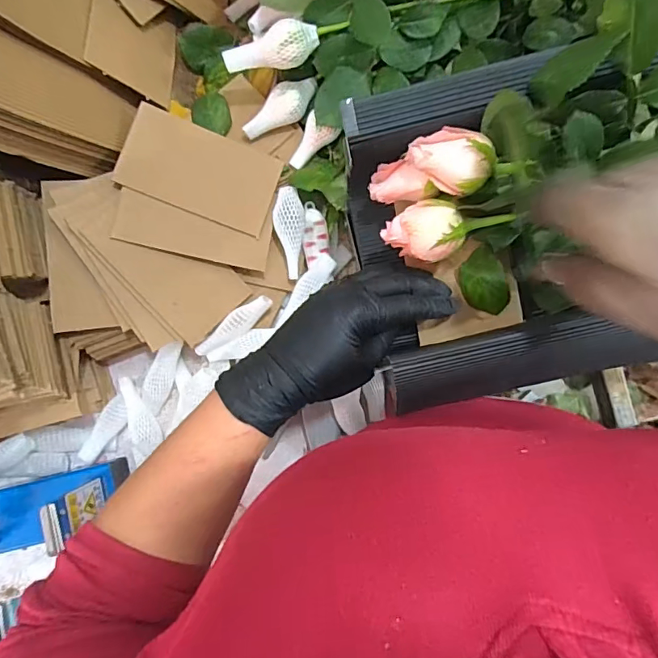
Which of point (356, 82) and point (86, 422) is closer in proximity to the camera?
point (356, 82)

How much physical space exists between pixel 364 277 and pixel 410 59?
0.790 feet

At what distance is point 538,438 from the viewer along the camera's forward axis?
213mm

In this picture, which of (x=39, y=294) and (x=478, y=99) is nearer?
(x=478, y=99)

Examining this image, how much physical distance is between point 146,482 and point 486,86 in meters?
0.327

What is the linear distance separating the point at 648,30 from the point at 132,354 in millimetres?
489

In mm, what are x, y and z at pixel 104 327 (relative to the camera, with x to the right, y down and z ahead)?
(-205, -1, 434)

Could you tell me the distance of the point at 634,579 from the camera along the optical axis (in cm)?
15.5

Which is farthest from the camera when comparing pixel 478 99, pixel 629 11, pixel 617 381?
pixel 617 381

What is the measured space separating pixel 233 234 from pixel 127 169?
111 mm

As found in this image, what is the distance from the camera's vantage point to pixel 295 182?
0.463 metres

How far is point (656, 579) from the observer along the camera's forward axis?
6.05 inches

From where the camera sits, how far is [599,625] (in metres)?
0.144

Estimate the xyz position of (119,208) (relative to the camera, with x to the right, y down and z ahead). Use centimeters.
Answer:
(-19.1, -11.0, 43.3)

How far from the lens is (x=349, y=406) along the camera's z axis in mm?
445

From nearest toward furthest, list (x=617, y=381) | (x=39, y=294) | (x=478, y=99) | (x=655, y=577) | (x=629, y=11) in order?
(x=655, y=577), (x=629, y=11), (x=478, y=99), (x=39, y=294), (x=617, y=381)

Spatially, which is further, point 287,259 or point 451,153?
point 287,259

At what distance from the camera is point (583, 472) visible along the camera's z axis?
19.0 cm

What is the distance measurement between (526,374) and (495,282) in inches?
6.41

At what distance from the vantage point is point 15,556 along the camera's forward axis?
1.686ft

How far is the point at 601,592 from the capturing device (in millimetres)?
152

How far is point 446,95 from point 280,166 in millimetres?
206

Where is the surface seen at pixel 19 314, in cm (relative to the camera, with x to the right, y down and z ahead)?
(-25.7, -1.2, 39.5)
